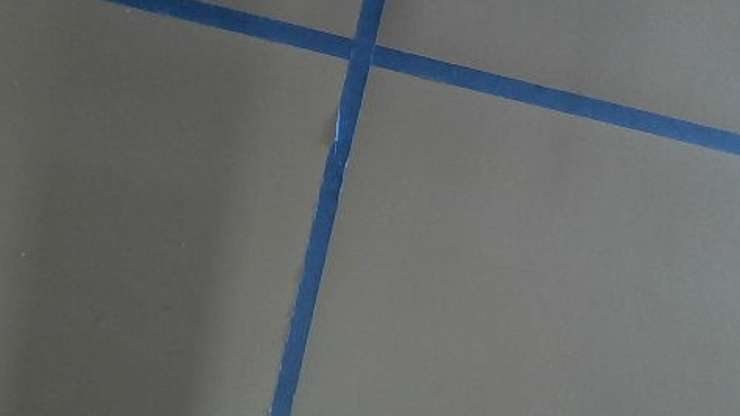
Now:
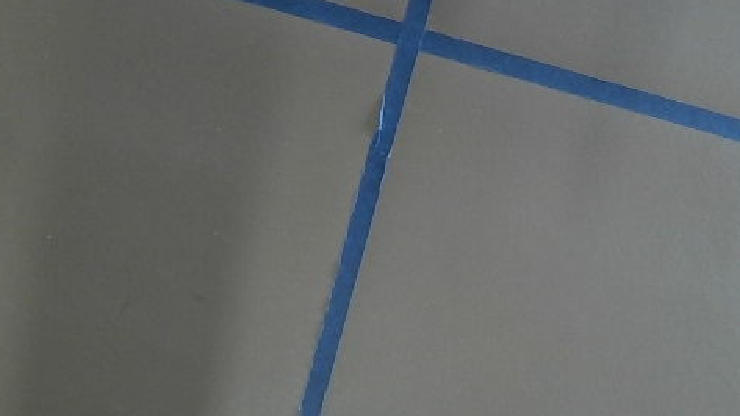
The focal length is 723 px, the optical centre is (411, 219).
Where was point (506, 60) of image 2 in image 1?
[453, 71]
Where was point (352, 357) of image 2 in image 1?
[319, 359]
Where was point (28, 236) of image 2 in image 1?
[3, 255]
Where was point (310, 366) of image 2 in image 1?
[279, 370]
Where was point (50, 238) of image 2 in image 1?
[24, 256]
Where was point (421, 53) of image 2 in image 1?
[373, 68]
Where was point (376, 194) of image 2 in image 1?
[335, 203]
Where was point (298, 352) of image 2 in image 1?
[266, 357]
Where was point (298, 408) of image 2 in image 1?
[268, 411]
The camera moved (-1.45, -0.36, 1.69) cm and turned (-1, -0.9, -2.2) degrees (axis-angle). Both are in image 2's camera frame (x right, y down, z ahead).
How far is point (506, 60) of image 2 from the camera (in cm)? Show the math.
Same point in image 1: (453, 71)
Lens distortion: small
With the camera's turn undone = (453, 71) rotated by (1, 0.9, 2.2) degrees = (471, 60)
Parallax in x = 471 - 506 = -35 px
Pixels from centre = 471 - 411 = 60 px
Depth = (focal length * move right - pixels from centre * move ahead) / parallax = (723 * (-1.45) - 60 * 1.69) / (-35) = (-1048.35 - 101.4) / (-35) = -1149.75 / (-35) = 32.9 cm
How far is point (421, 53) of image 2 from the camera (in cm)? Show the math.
Same point in image 1: (373, 68)
Lens distortion: small
With the camera's turn undone = (373, 68) rotated by (1, 0.9, 2.2) degrees = (390, 54)
Parallax in x = 390 - 421 = -31 px
Pixels from centre = 390 - 411 = -21 px
Depth = (focal length * move right - pixels from centre * move ahead) / parallax = (723 * (-1.45) - (-21) * 1.69) / (-31) = (-1048.35 - (-35.49)) / (-31) = -1012.86 / (-31) = 32.7 cm
